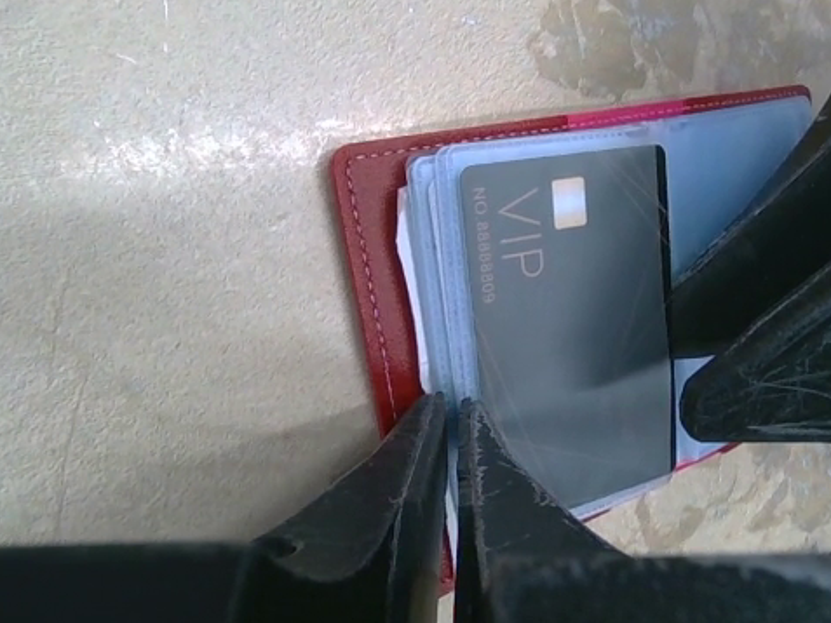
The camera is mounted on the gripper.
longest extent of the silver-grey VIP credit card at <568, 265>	8.5 cm
